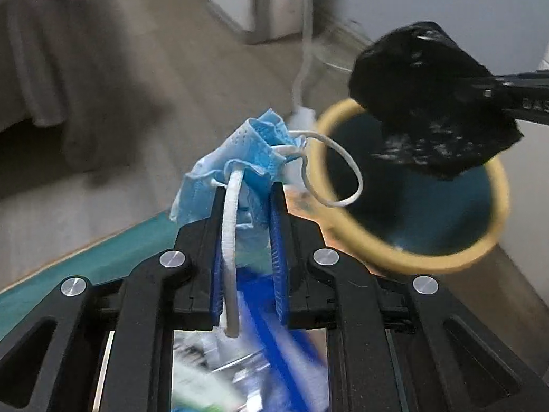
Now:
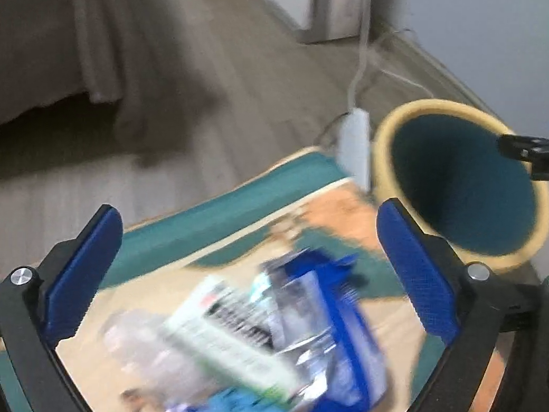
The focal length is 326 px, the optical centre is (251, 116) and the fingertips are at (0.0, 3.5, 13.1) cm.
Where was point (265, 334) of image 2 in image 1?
[201, 354]
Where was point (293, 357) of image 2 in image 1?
[228, 375]
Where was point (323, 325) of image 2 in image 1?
[255, 343]
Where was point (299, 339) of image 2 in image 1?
[233, 358]
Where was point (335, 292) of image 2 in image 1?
[267, 309]
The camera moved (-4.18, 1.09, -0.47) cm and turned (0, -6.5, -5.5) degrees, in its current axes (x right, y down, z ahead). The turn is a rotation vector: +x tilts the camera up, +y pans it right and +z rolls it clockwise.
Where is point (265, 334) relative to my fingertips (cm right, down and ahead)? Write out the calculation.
In image 1: (201, 354)
Lens distortion: too large to triangulate
Estimated depth ≈ 20.0 cm
Right of the camera ≈ 1.0 cm
Down from the camera ≈ 16.0 cm
Offset = (right, down, depth) - fingertips = (1.0, 16.0, 20.0) - (0.0, 3.5, 13.1) = (1.0, 12.5, 6.9) cm
Between the fingers? no
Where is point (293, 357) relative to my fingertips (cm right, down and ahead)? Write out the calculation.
In image 1: (228, 375)
Lens distortion: too large to triangulate
Estimated depth ≈ 17.5 cm
Right of the camera ≈ 2.9 cm
Down from the camera ≈ 16.3 cm
Offset = (right, down, depth) - fingertips = (2.9, 16.3, 17.5) - (0.0, 3.5, 13.1) = (2.9, 12.8, 4.4) cm
Between the fingers? no
